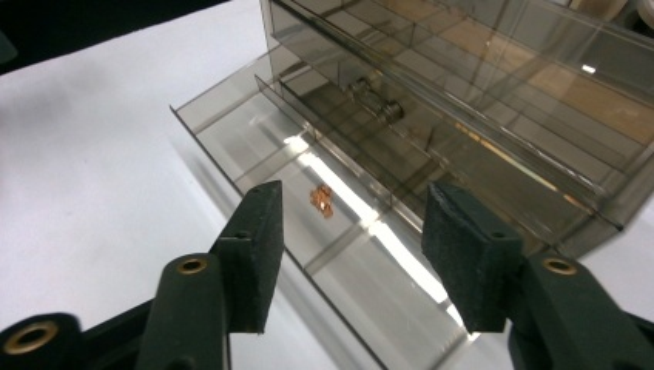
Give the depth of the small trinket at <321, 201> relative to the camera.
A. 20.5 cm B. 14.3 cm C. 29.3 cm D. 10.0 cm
A. 20.5 cm
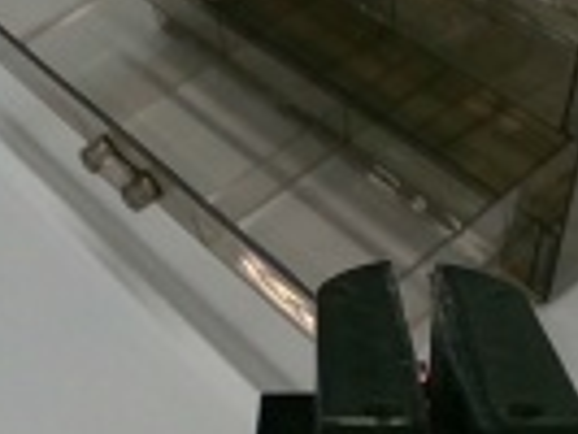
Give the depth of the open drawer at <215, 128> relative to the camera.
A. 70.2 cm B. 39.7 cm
B. 39.7 cm
